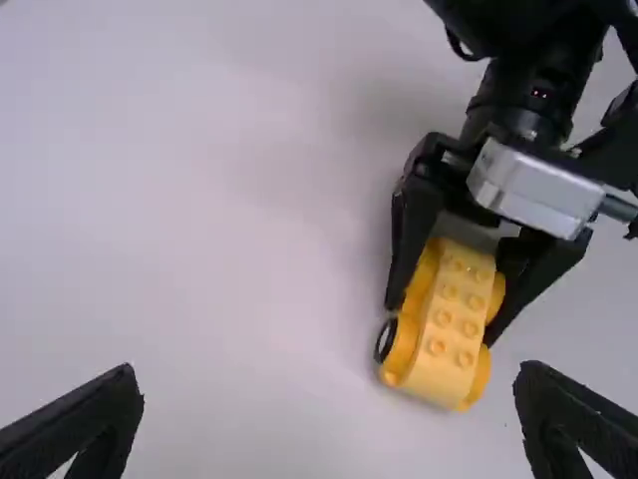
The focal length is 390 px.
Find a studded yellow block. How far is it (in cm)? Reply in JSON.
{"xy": [435, 359], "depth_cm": 20.2}
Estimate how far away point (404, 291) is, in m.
0.227
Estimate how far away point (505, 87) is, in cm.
21.3
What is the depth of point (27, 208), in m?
0.246
